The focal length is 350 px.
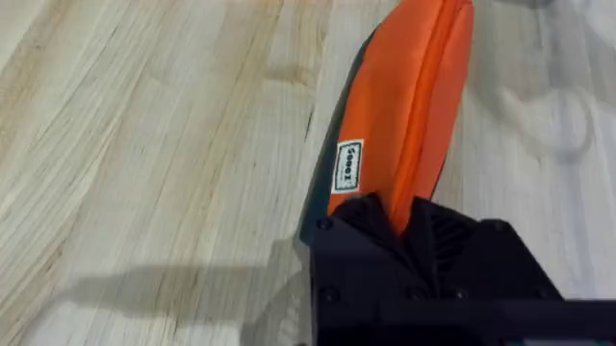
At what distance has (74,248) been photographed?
0.732ft

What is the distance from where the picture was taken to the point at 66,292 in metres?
0.214

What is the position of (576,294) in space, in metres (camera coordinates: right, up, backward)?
(0.212, -0.092, -0.274)

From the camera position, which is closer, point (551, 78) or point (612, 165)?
point (612, 165)

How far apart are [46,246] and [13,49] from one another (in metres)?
0.157

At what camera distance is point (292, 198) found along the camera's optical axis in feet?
0.856

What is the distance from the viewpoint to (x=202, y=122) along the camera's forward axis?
27.0 centimetres

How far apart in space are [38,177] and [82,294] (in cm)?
8.6

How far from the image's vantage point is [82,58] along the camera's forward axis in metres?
0.271

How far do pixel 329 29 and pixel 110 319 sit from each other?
288 millimetres

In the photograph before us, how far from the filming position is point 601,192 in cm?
31.5

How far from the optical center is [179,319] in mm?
219

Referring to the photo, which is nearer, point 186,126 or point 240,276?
point 240,276

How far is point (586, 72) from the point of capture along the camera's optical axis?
1.207ft

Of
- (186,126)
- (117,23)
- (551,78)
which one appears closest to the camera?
(186,126)

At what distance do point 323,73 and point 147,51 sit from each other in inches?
5.75

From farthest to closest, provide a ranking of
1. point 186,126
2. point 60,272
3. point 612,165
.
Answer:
1. point 612,165
2. point 186,126
3. point 60,272

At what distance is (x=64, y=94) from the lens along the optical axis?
25.8 centimetres

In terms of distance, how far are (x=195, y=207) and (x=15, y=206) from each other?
0.112 meters

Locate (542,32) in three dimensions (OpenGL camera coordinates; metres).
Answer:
(0.257, 0.156, -0.379)

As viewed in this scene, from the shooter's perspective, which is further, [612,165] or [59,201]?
[612,165]

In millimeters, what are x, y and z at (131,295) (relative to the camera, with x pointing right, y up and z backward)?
(-109, -75, -220)

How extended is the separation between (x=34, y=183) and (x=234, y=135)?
0.136m
